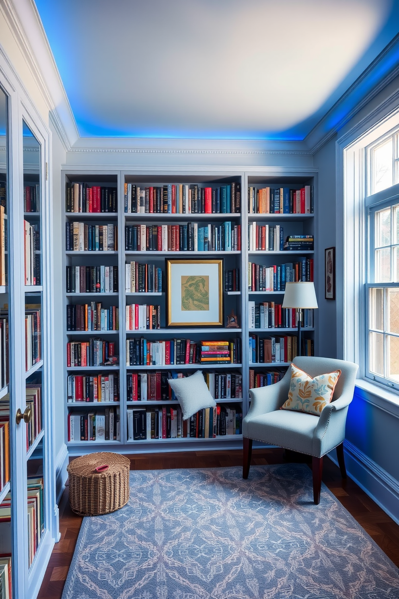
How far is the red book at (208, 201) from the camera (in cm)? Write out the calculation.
Edges: (208, 187), (208, 213)
Physical span ≈ 23.6 cm
Span in the image = 213 − 187 = 26 px
Focal length ≈ 400 px
Distance from the camera = focal length × physical span ÷ span in the image = 400 × 23.6 ÷ 26 = 363.1 cm
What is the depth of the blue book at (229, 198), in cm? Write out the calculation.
Edges: (228, 184), (228, 213)
Physical span ≈ 25.7 cm
Span in the image = 213 − 184 = 29 px
Distance from the camera = focal length × physical span ÷ span in the image = 400 × 25.7 ÷ 29 = 354.5 cm
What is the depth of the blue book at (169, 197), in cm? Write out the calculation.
Edges: (169, 184), (169, 213)
Physical span ≈ 26.2 cm
Span in the image = 213 − 184 = 29 px
Distance from the camera = focal length × physical span ÷ span in the image = 400 × 26.2 ÷ 29 = 361.4 cm
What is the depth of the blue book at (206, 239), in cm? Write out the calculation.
Edges: (206, 226), (206, 250)
Physical span ≈ 22.0 cm
Span in the image = 250 − 226 = 24 px
Distance from the camera = focal length × physical span ÷ span in the image = 400 × 22.0 ÷ 24 = 366.7 cm
